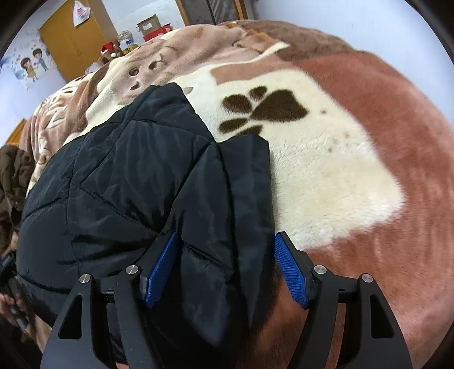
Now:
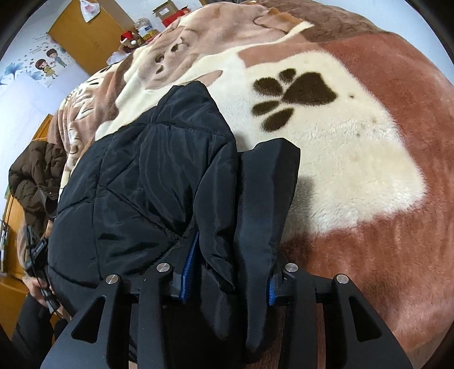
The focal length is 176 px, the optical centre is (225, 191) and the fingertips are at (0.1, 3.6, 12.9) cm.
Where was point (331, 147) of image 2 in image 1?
[301, 165]
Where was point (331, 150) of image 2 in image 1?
[301, 167]
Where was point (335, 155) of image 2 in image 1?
[306, 172]
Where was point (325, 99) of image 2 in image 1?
[295, 115]
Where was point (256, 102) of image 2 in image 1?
[224, 119]
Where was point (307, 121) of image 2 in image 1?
[275, 138]
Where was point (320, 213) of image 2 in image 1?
[291, 232]
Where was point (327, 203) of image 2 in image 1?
[297, 221]
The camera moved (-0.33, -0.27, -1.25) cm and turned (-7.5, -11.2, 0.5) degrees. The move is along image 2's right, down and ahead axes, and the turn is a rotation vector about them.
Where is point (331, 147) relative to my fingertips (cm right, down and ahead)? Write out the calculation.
In image 1: (301, 165)
Lens distortion: too large to triangulate
Depth ≈ 14.4 cm
Right of the camera ≈ 10.3 cm
Down from the camera ≈ -4.2 cm
Offset = (right, down, depth) - fingertips = (10.3, -4.2, 14.4) - (0.1, 3.6, 12.9) = (10.2, -7.8, 1.5) cm
Between the fingers? no
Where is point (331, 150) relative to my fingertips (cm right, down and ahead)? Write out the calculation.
In image 1: (301, 167)
Lens distortion: too large to triangulate
Depth ≈ 14.4 cm
Right of the camera ≈ 10.2 cm
Down from the camera ≈ -4.0 cm
Offset = (right, down, depth) - fingertips = (10.2, -4.0, 14.4) - (0.1, 3.6, 12.9) = (10.1, -7.6, 1.5) cm
Between the fingers? no
